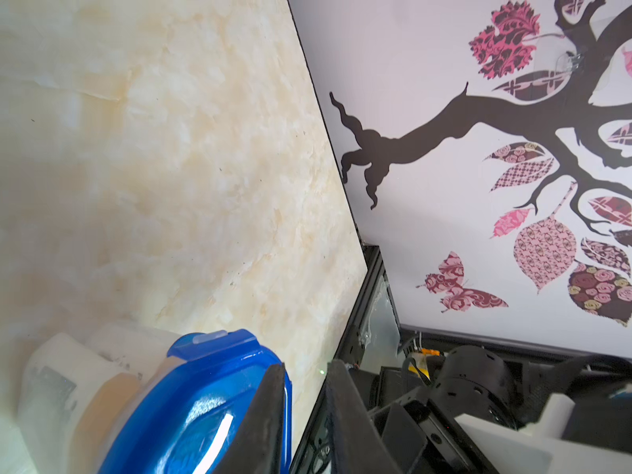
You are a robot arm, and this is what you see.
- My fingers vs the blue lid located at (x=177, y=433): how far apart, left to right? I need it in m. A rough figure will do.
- Left 0.04m.
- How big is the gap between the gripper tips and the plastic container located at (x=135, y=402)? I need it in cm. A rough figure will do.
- 6cm.
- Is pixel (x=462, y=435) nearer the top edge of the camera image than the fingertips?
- No.
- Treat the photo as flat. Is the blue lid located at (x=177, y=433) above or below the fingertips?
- Below.
